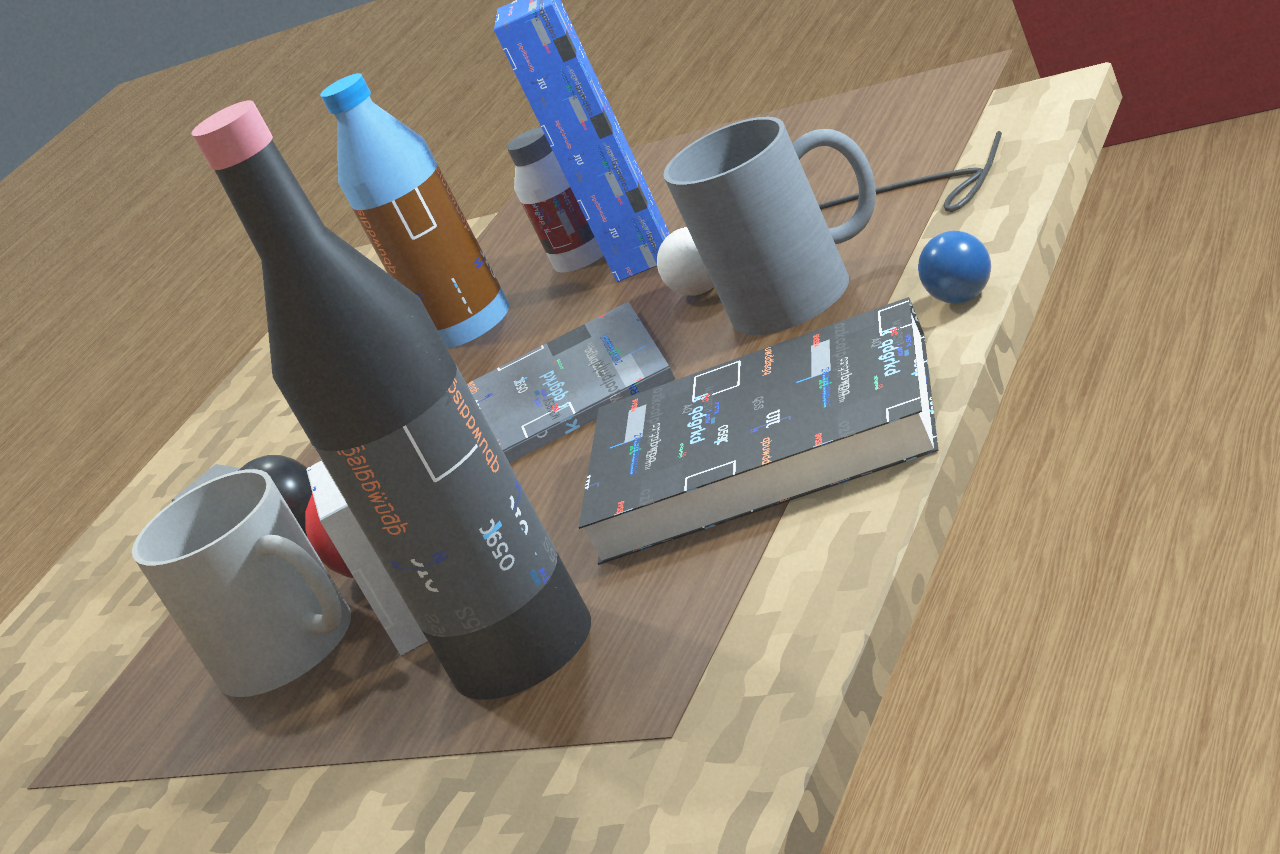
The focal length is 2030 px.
Which is the more distant of the bottle at (x=400, y=433) and the point at (x=798, y=249)?
the point at (x=798, y=249)
Which is the more distant of the point at (x=742, y=490) and the point at (x=623, y=140)?
the point at (x=623, y=140)
Which is the more distant of the point at (x=523, y=619) and the point at (x=807, y=149)?
the point at (x=807, y=149)
